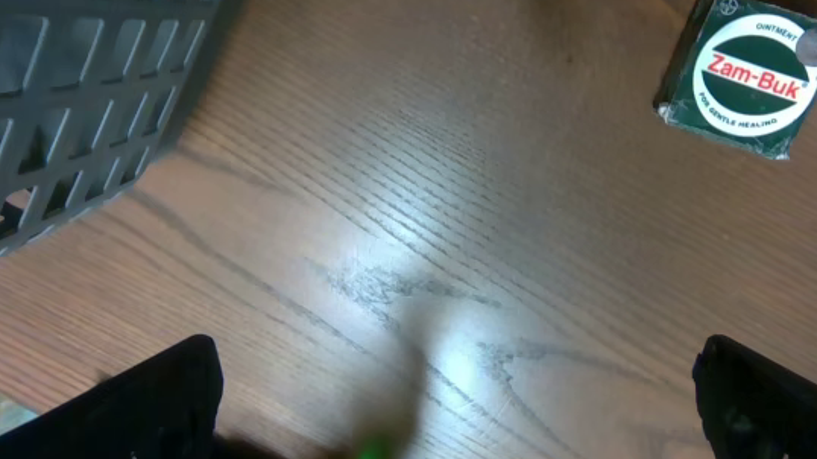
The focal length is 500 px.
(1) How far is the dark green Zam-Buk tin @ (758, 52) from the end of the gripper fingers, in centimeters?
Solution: 21.6 centimeters
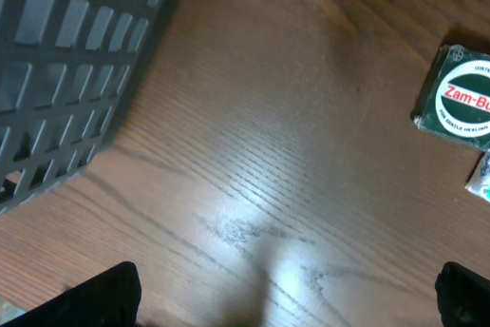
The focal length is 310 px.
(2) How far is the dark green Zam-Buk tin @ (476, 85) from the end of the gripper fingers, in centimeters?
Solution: 21.6 centimeters
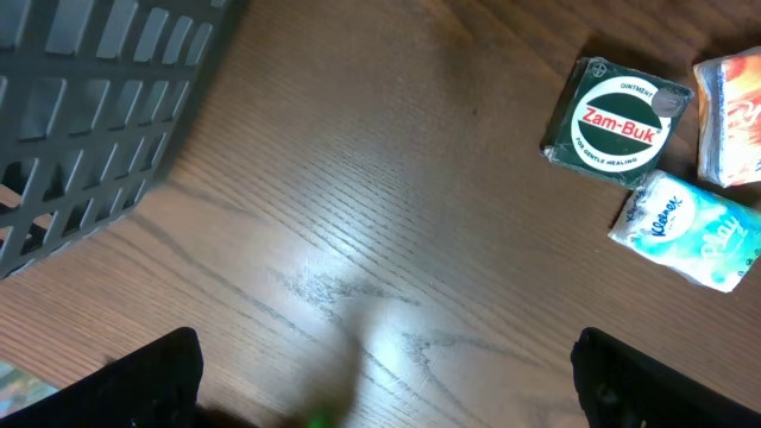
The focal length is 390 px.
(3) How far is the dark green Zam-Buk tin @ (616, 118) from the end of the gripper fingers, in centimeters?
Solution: 21.3 centimeters
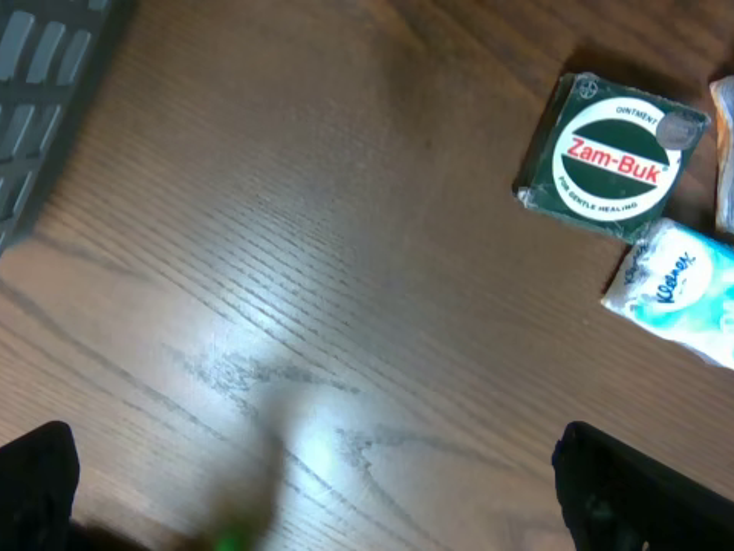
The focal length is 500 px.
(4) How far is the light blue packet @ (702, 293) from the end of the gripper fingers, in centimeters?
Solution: 23.3 centimeters
